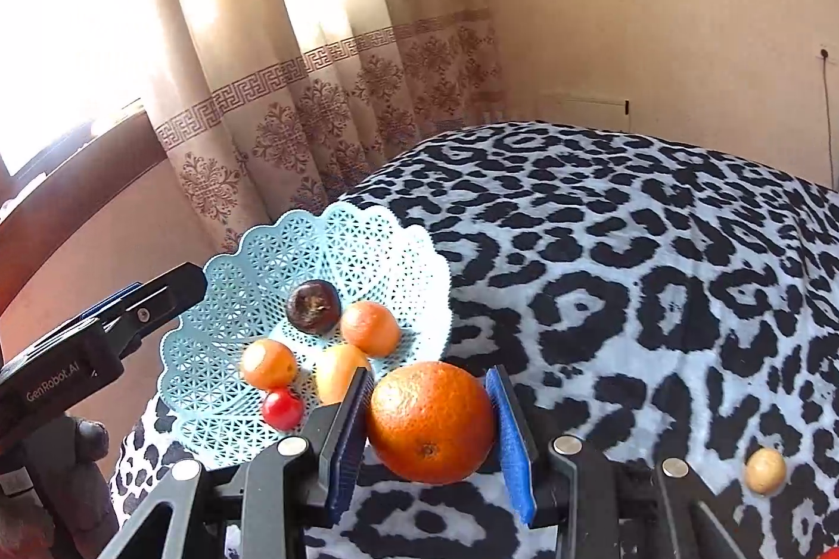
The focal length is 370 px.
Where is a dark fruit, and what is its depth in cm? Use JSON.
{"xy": [315, 302], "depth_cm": 25.8}
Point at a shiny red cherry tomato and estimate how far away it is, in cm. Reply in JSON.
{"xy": [282, 409], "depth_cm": 21.1}
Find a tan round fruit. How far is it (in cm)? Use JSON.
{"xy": [335, 367], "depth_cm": 21.0}
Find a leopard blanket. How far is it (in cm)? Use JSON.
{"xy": [706, 307], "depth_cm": 20.7}
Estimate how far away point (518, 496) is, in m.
0.073
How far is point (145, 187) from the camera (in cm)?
50.3
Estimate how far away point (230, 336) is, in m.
0.266
